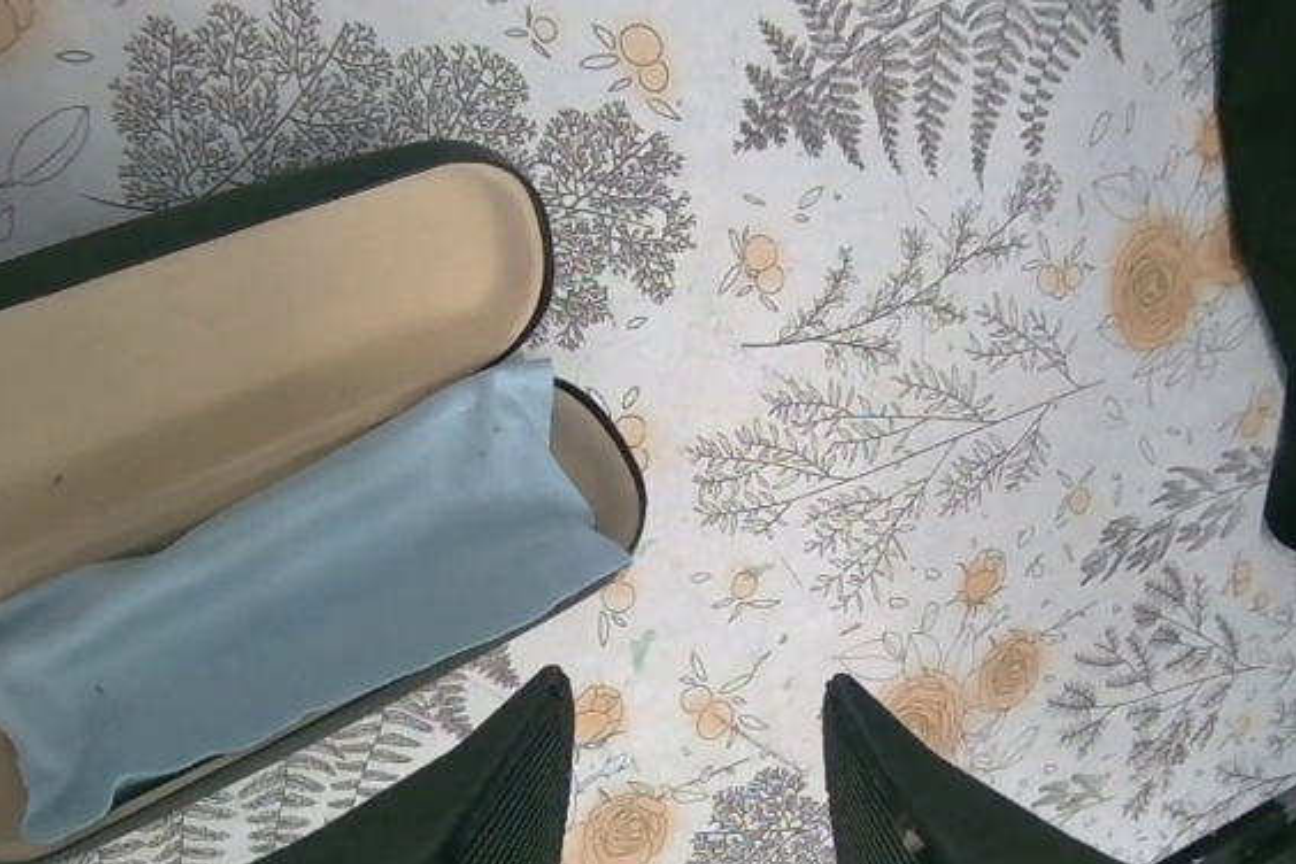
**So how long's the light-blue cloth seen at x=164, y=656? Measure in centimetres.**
12.5 cm

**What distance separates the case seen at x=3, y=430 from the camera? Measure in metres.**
0.202 m

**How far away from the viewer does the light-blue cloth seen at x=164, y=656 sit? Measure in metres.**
0.208 m

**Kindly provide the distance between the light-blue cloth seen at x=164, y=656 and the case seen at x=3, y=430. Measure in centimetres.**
5.6 cm

